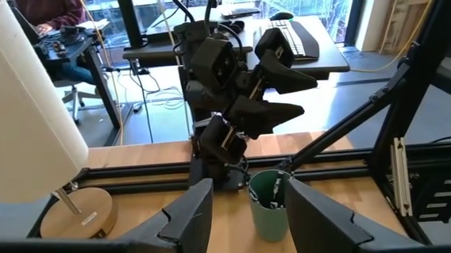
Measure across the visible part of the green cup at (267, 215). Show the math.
Real size ≈ 13.4 cm
Edges: (266, 241), (270, 170)
Apparent size = sqrt((270 - 266)^2 + (241 - 170)^2) = 71 px
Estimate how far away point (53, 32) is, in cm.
181.7
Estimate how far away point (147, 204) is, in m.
0.57
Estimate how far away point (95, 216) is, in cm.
51.4
